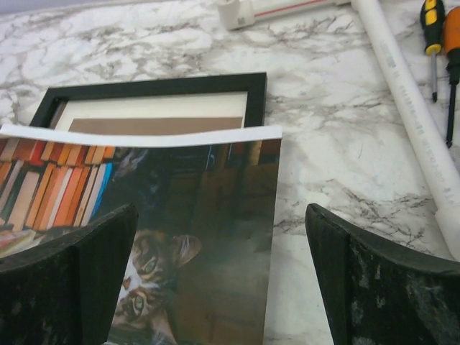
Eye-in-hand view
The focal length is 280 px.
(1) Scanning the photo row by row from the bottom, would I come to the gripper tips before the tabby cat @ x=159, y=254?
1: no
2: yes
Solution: 1: no
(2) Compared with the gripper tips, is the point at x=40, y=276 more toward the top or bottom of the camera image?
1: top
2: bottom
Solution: 2: bottom
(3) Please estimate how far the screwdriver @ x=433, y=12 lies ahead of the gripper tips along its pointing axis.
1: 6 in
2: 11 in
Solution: 2: 11 in
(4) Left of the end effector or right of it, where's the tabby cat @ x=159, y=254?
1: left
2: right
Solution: 1: left
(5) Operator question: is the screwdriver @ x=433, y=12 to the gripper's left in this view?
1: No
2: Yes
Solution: 1: No
